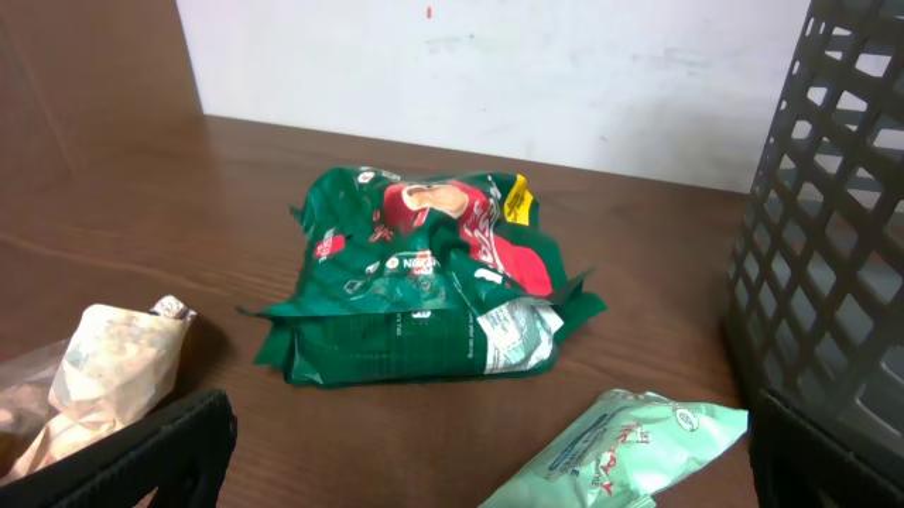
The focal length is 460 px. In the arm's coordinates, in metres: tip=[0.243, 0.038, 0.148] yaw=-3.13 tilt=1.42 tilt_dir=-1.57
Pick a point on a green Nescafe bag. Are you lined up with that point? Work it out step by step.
Green Nescafe bag: at (438, 297)
Going straight down, the gripper lands: below the image
Error right in the image ≈ -0.004 m
Error up in the image ≈ 0.153 m
Image right, in the arm's axes = (cos(yaw), sin(yaw)) = (cos(-3.13), sin(-3.13)) = (-1.000, -0.012)
Image up, in the arm's axes = (-sin(yaw), cos(yaw)) = (0.012, -1.000)
Move = error right * image right + error up * image up = -0.004 * (-1.000, -0.012) + 0.153 * (0.012, -1.000) = (0.006, -0.153) m
Target = tip + move = (0.243, 0.038) + (0.006, -0.153) = (0.249, -0.115) m
Length of the move = sqrt(0.006^2 + (-0.153)^2) = 0.153 m
Lined up (within 0.02 m)? 0.153 >= 0.02, so no
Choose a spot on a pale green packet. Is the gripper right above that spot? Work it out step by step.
Pale green packet: at (641, 439)
Going straight down, the gripper lands: below the image
Error right in the image ≈ 0.095 m
Error up in the image ≈ 0.068 m
Image right, in the arm's axes = (cos(yaw), sin(yaw)) = (cos(-3.13), sin(-3.13)) = (-1.000, -0.012)
Image up, in the arm's axes = (-sin(yaw), cos(yaw)) = (0.012, -1.000)
Move = error right * image right + error up * image up = 0.095 * (-1.000, -0.012) + 0.068 * (0.012, -1.000) = (-0.094, -0.069) m
Target = tip + move = (0.243, 0.038) + (-0.094, -0.069) = (0.149, -0.031) m
Length of the move = sqrt((-0.094)^2 + (-0.069)^2) = 0.117 m
Lined up (within 0.02 m)? 0.117 >= 0.02, so no
